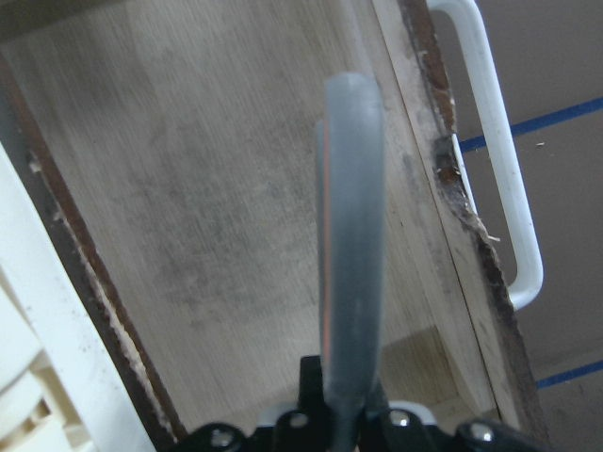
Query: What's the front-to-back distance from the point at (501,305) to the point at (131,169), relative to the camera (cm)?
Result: 3.5
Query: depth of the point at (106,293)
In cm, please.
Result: 17.0
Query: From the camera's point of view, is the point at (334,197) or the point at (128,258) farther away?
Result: point at (128,258)
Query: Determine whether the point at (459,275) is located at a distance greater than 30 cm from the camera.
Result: no
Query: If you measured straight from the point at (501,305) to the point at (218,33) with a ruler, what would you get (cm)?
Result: 19.4
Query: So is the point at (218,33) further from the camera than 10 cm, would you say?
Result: yes
